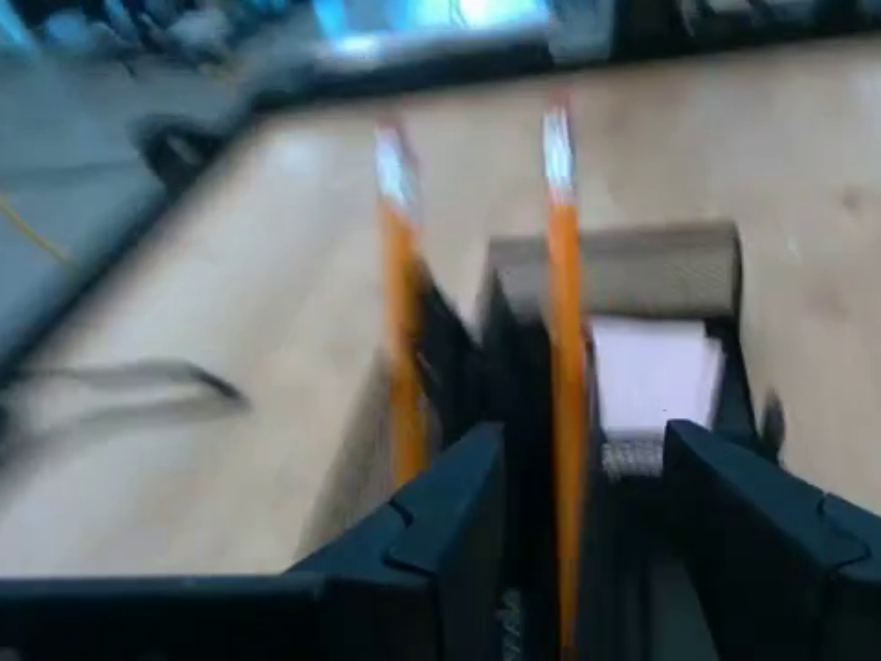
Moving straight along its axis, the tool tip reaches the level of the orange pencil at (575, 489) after 0.017m.
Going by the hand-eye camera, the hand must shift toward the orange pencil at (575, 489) down.
